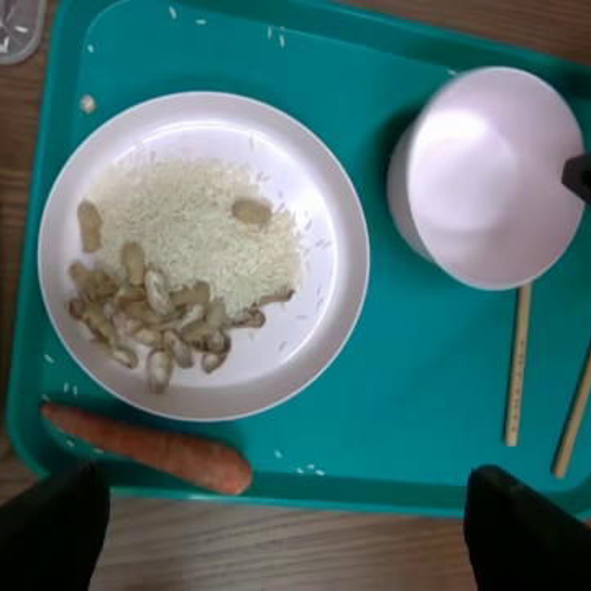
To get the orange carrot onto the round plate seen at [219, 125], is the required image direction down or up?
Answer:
up
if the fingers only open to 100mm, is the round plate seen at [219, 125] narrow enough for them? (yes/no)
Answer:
no
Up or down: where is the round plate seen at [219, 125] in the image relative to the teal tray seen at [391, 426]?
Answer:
up
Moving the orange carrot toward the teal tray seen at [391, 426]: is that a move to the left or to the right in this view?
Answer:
right
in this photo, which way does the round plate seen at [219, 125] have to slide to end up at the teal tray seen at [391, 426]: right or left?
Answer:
right
